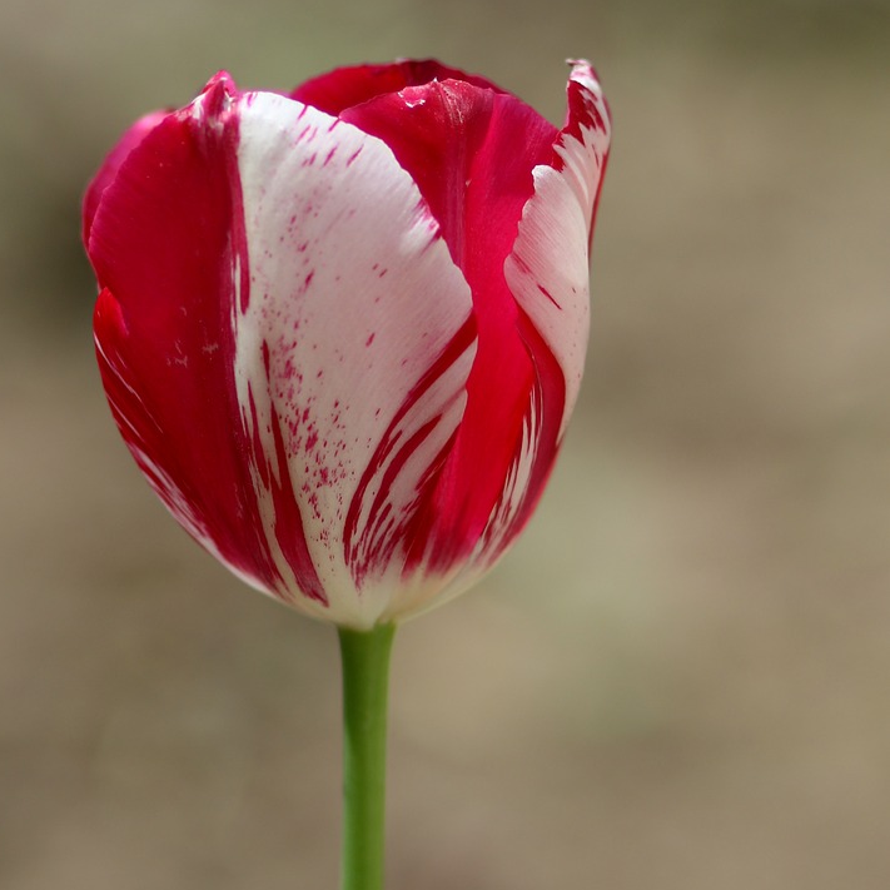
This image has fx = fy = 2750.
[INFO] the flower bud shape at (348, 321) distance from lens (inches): 11.5
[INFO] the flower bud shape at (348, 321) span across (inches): 2.3
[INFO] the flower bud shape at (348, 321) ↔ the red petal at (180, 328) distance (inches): 0.8
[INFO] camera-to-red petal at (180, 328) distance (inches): 11.8
